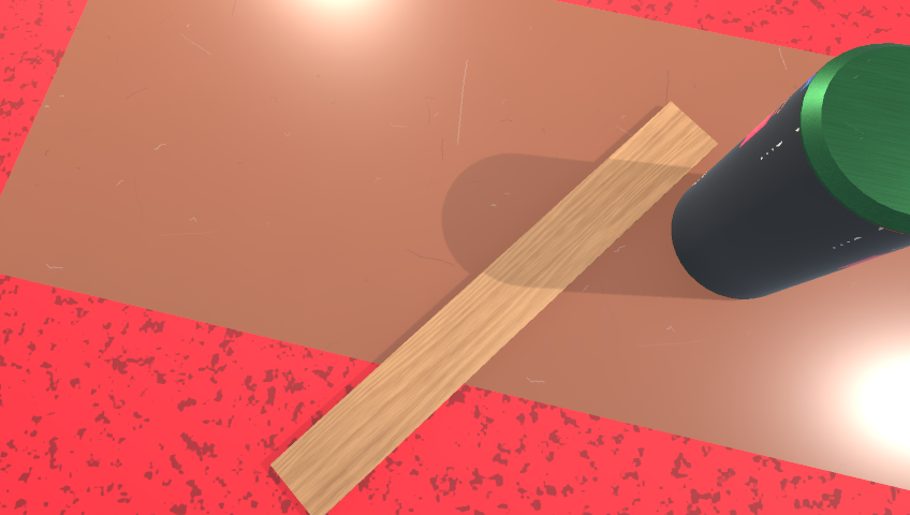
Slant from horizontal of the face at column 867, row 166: 0°
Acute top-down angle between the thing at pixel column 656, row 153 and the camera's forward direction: 47°
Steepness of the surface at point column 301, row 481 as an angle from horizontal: 0°
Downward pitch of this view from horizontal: 76°
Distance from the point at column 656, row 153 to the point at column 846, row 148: 13 centimetres
